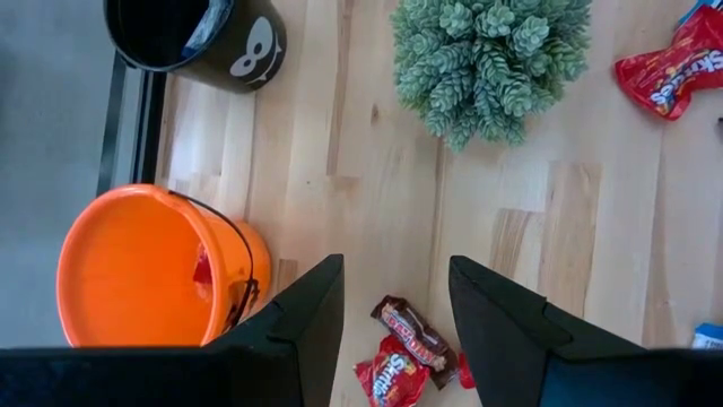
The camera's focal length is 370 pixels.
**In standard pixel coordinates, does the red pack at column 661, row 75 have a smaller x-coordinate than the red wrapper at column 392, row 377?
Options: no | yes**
no

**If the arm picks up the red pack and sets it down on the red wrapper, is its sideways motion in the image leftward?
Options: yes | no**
yes

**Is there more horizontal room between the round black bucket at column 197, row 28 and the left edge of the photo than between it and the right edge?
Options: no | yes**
no

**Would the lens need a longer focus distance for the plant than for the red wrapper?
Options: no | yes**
no

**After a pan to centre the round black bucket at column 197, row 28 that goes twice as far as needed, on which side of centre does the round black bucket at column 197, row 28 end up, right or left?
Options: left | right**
right

